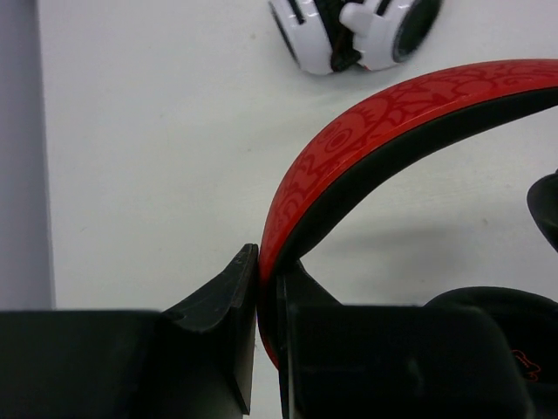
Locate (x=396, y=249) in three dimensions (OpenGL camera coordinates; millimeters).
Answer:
(111, -34, -329)

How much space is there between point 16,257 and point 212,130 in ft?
0.986

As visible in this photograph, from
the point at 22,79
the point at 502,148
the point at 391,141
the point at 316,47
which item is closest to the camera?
the point at 391,141

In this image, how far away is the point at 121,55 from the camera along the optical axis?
1.413ft

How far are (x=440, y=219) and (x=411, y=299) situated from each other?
81 millimetres

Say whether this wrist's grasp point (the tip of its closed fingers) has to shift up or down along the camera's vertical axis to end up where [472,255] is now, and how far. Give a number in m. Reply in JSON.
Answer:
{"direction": "down", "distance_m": 0.022}

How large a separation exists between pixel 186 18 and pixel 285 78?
0.154m

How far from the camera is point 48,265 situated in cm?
46.0

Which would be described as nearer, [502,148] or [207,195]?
[502,148]

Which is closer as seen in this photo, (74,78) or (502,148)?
(502,148)

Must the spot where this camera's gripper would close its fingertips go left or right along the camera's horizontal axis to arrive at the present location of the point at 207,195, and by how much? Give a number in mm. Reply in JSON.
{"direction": "left", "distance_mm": 78}

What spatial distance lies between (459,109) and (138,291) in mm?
398

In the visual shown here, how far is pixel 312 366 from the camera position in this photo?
0.032 m

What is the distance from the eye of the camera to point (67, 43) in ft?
1.495

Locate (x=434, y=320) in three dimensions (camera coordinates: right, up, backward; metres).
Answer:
(0.015, -0.011, -0.033)

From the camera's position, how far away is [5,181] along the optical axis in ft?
1.410

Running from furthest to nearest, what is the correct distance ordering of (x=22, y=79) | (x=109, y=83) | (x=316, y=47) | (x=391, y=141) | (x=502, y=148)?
(x=22, y=79) > (x=109, y=83) > (x=502, y=148) > (x=316, y=47) > (x=391, y=141)

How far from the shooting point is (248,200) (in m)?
0.372

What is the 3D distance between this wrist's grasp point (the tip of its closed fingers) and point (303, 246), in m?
0.043

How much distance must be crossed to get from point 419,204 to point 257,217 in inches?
6.47

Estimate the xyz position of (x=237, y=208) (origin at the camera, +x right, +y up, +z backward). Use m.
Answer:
(-0.048, 0.006, -0.375)

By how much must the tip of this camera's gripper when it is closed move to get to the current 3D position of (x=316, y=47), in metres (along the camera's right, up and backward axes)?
(0.036, 0.158, -0.140)

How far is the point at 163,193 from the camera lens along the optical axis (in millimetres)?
401

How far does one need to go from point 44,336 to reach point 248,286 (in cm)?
7.5

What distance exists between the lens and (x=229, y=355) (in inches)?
2.83

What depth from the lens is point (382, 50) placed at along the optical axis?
28.5cm
